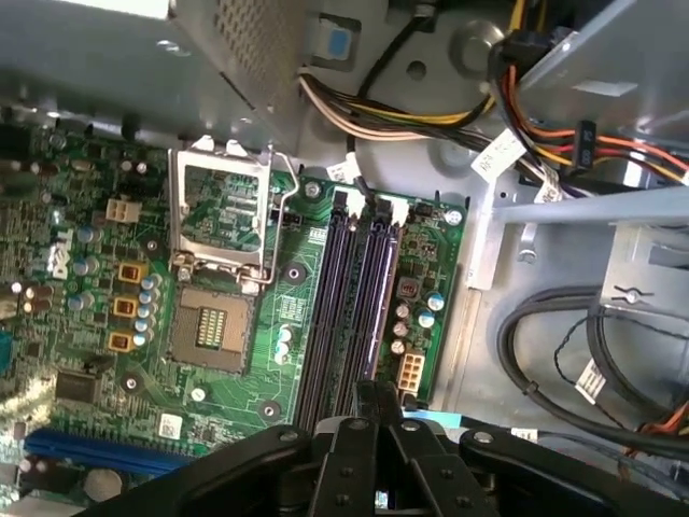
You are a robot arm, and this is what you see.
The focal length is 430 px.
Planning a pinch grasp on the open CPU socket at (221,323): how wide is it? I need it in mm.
41 mm.

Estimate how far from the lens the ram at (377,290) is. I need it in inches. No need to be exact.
8 in.

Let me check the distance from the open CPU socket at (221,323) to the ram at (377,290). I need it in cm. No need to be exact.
8 cm.

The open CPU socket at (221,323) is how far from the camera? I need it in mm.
222 mm.

